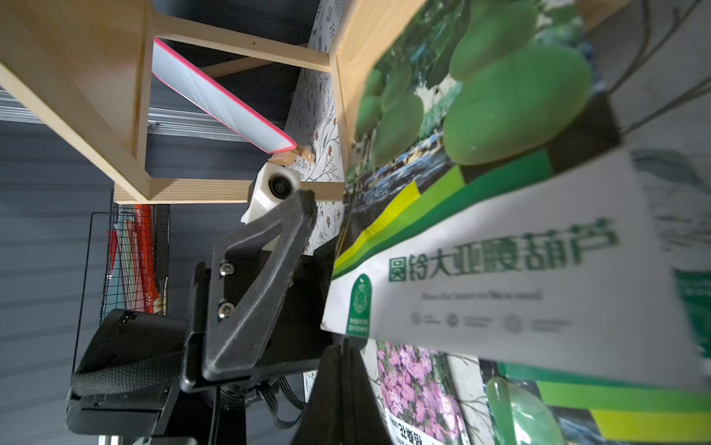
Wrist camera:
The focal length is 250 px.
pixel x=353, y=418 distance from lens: 6.4 centimetres
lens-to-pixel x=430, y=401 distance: 19.2 centimetres
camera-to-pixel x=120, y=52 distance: 17.7 centimetres
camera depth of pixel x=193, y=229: 63.3 centimetres
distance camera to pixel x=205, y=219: 65.0 centimetres
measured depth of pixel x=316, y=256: 18.7 centimetres
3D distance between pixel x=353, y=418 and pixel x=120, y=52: 25.3 centimetres
